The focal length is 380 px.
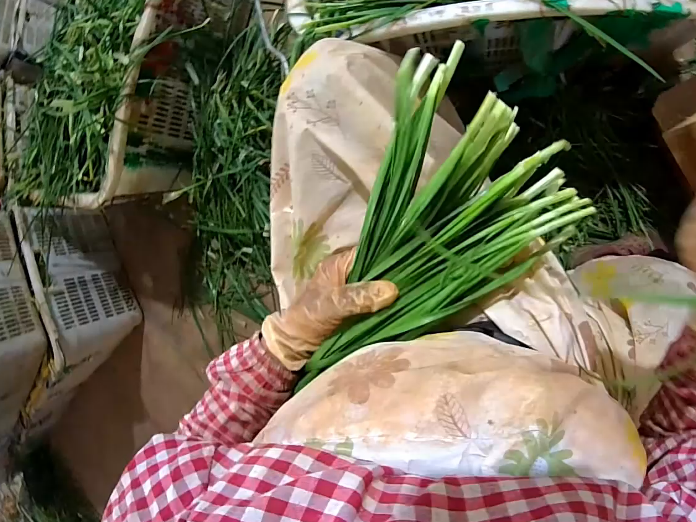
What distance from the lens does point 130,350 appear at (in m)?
1.023

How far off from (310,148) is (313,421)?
0.231 meters

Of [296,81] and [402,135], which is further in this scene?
[296,81]

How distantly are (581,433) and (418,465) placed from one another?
0.347ft

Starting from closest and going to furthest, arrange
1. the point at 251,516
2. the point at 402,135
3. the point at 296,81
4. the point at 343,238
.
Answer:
1. the point at 251,516
2. the point at 402,135
3. the point at 296,81
4. the point at 343,238

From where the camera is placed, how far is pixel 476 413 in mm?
196

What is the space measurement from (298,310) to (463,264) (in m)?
0.141

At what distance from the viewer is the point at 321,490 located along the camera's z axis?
152mm

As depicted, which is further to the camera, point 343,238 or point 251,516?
point 343,238

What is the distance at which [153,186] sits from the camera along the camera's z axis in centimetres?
68.3

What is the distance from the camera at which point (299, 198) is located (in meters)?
0.357

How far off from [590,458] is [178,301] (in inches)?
39.81

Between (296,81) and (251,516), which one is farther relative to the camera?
(296,81)

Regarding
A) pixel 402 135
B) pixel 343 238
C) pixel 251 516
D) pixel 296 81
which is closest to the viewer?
pixel 251 516

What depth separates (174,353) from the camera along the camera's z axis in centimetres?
103.2

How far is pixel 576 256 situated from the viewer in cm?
60.7

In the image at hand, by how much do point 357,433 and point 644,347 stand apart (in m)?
0.365

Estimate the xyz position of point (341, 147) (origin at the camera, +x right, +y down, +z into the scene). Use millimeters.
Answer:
(-8, -101, 332)

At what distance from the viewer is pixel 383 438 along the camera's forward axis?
0.193m

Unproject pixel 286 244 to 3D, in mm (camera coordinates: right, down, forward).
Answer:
(-66, -17, 402)

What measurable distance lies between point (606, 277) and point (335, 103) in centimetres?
50.0

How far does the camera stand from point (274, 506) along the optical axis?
0.141 m

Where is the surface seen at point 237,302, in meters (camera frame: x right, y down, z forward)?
(-0.274, 0.099, 0.903)
